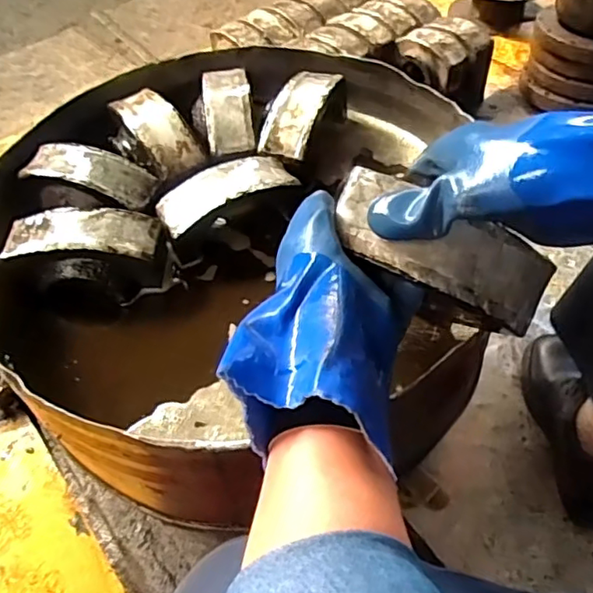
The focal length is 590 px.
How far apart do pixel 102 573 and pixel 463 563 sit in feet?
1.599

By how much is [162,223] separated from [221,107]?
18.8 centimetres

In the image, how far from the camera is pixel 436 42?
3.986 ft

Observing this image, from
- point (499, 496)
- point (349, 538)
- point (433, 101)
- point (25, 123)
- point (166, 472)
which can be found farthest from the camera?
point (25, 123)

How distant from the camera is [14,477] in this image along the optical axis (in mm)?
903

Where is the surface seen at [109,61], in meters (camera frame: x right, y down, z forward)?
(-0.518, -0.649, 1.629)

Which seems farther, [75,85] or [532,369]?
[75,85]

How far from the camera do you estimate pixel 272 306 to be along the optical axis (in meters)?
0.341

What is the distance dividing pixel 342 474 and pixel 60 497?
2.404 feet

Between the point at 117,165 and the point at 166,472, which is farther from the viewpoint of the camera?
the point at 117,165

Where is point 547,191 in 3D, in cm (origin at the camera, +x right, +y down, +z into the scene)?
(14.4, -6.0, 33.8)

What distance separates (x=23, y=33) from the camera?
1779mm

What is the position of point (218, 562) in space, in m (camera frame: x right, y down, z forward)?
(-0.041, 0.138, 0.305)

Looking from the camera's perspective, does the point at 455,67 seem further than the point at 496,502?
Yes

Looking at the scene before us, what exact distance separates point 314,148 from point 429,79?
562mm

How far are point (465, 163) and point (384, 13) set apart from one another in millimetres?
1082

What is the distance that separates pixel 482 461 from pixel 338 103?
53.9 cm

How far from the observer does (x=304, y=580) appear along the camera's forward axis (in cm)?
23.6

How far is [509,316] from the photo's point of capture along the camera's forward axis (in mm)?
411

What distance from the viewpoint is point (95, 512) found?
0.846 meters

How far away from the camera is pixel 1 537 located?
0.858 m

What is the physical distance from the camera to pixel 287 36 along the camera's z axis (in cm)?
130.5

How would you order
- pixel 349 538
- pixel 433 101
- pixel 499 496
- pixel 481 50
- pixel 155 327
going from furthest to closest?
pixel 481 50 → pixel 499 496 → pixel 433 101 → pixel 155 327 → pixel 349 538
